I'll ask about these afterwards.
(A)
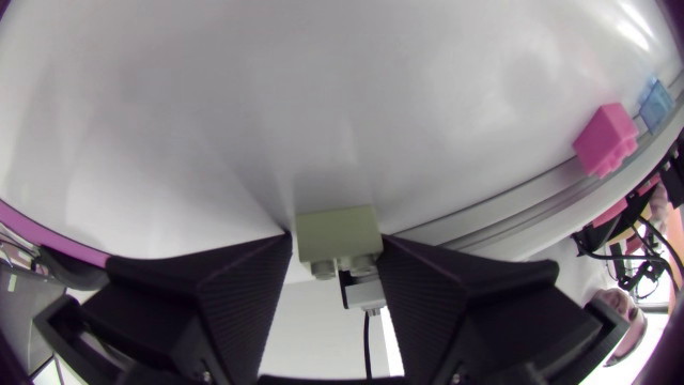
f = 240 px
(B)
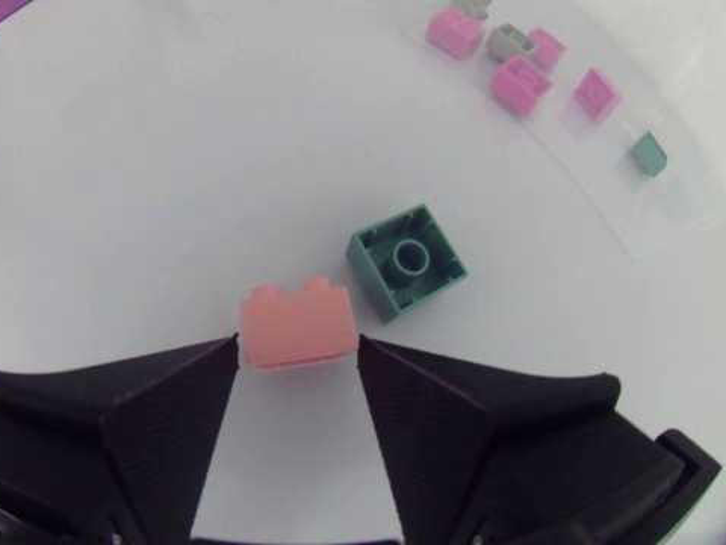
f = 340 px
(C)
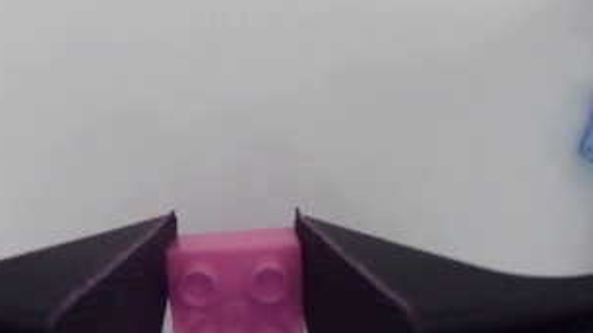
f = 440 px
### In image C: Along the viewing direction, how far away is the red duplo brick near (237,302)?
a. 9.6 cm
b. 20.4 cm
a

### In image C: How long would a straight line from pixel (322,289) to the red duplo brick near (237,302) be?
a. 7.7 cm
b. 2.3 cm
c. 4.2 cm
b

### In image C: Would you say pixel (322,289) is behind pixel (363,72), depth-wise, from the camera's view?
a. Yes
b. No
b

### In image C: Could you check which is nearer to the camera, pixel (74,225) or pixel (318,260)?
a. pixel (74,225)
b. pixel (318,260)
b

